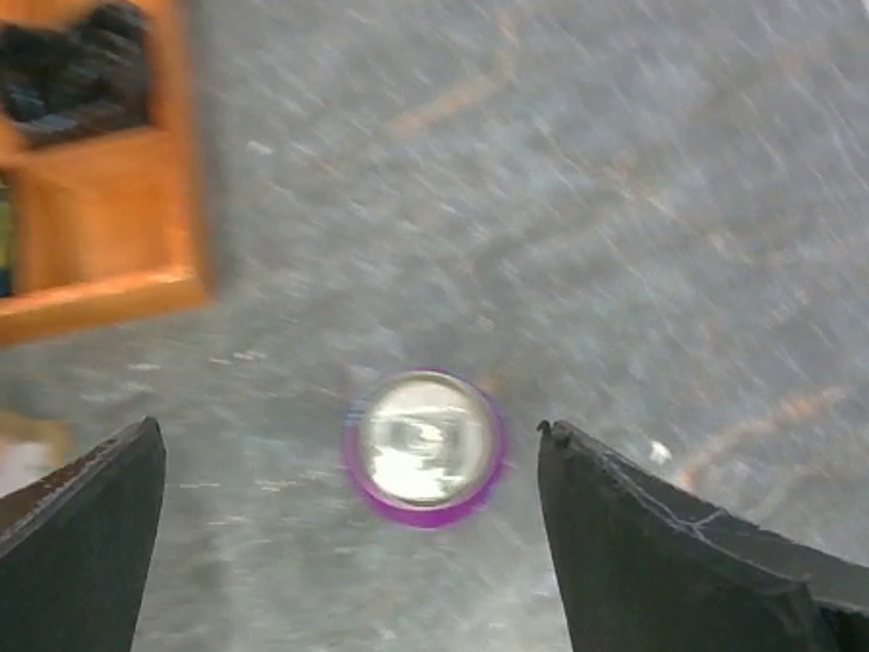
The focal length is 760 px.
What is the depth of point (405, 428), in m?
0.29
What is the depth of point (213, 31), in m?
0.48
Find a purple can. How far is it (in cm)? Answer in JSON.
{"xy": [424, 438], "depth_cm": 29.0}
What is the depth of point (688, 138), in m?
0.43
